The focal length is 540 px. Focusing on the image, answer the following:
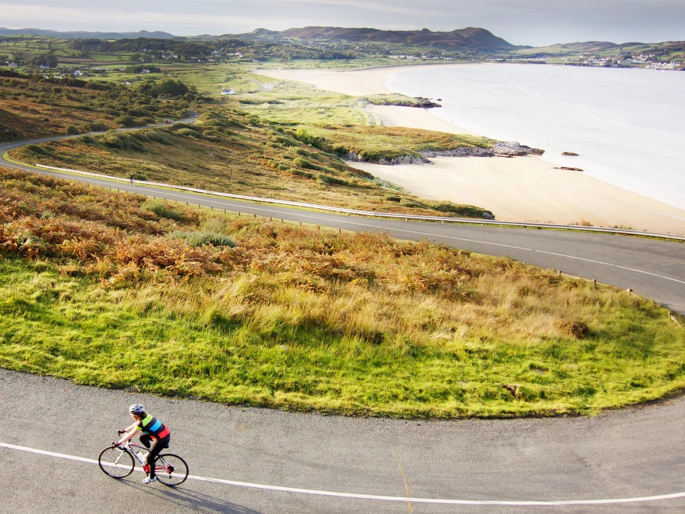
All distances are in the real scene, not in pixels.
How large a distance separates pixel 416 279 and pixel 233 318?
361 inches

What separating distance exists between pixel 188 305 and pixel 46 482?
676cm

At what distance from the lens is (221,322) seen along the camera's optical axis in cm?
1353

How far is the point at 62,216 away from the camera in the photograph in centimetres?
2084

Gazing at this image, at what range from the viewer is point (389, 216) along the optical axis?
3911cm

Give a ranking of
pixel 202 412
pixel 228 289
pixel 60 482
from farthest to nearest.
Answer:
pixel 228 289 → pixel 202 412 → pixel 60 482

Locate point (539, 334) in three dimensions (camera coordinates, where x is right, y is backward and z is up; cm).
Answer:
(585, -1739, -245)

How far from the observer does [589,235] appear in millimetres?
36342

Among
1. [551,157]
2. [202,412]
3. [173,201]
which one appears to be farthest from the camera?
[551,157]

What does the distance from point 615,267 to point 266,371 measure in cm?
2374

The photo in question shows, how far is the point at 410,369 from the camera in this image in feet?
43.3

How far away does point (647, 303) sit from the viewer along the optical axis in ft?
77.4

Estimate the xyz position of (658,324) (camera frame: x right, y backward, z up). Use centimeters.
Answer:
(1119, -2120, -253)

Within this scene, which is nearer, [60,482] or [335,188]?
[60,482]

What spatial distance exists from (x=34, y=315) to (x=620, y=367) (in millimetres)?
15717

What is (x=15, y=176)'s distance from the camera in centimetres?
3198

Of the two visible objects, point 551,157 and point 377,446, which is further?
point 551,157

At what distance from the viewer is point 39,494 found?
7131 millimetres

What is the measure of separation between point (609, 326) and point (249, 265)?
1250 centimetres

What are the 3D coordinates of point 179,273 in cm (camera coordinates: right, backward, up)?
(-511, -1632, -52)

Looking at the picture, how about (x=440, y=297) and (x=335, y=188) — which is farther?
(x=335, y=188)

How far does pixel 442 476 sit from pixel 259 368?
4499 millimetres

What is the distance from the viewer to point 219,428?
9561 mm
